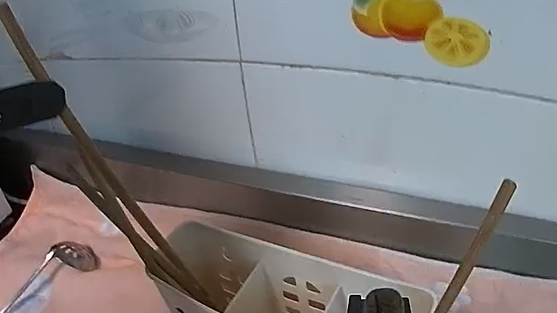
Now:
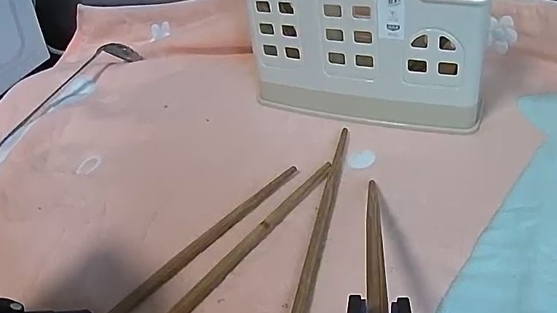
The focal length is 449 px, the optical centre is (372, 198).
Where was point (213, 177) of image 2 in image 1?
out of view
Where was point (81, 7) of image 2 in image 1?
[34, 169]
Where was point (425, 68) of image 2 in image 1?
out of view
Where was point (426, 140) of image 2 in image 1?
out of view
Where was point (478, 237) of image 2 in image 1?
out of view
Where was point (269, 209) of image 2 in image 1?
out of view
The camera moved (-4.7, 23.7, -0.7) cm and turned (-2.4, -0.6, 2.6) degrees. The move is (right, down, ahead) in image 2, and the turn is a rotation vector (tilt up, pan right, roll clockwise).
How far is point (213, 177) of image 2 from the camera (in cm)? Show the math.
In image 1: out of view, so can't triangulate
Depth ≈ 30.8 cm
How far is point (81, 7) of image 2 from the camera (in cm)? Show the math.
In image 1: (34, 169)
Lens distortion: too large to triangulate
Depth ≈ 50.2 cm
